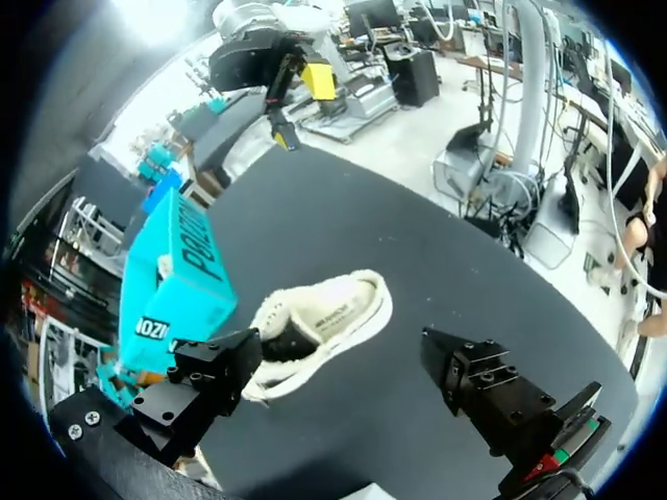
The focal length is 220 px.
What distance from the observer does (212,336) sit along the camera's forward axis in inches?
14.60

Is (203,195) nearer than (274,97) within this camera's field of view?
No

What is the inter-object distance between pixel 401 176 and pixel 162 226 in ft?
4.419

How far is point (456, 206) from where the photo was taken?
100.8cm

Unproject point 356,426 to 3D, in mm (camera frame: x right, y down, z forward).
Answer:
(22, 222, 223)

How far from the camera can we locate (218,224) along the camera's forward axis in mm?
541

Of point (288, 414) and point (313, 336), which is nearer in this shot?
point (313, 336)

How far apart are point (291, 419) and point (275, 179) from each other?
0.527 m

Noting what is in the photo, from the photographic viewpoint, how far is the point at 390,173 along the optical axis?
1.403 meters

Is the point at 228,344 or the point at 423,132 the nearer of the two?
the point at 228,344

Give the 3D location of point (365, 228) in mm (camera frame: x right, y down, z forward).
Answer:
(42, -45, 360)

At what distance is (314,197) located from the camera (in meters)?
0.441

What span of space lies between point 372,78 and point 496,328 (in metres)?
2.184

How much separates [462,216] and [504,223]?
22.9 centimetres

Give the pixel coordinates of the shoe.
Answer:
(318, 331)

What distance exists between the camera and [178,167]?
3.784ft

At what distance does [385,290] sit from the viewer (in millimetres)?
254

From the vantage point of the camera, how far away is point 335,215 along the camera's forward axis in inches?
15.67
